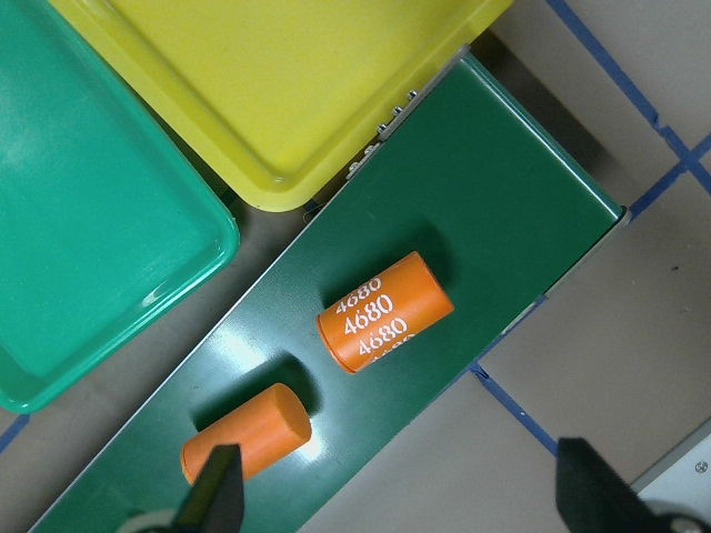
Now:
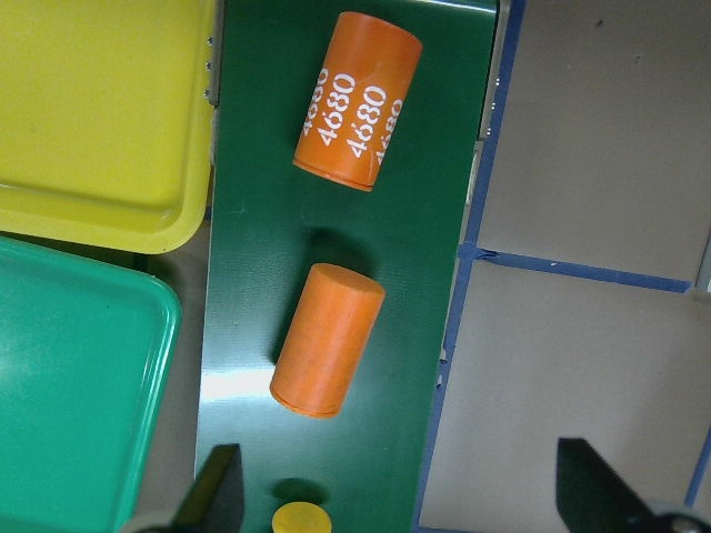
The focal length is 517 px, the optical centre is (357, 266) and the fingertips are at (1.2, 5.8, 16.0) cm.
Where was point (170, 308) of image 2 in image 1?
[228, 249]
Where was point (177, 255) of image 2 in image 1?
[259, 213]
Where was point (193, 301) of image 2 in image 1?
[246, 255]
